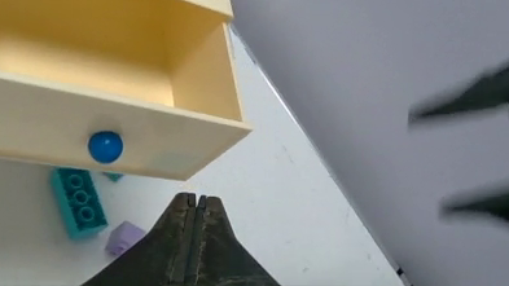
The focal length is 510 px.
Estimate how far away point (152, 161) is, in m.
0.31
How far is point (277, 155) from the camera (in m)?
0.67
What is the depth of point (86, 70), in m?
0.34
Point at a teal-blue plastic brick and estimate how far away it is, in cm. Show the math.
Location: (84, 216)
Endpoints: (59, 207), (96, 193)
Span in pixels = √((96 − 59)² + (207 − 193)²) = 40 px
Real span ≈ 3.4 cm
Depth = focal length × real span ÷ span in pixels = 510 × 3.4 ÷ 40 = 43.4 cm
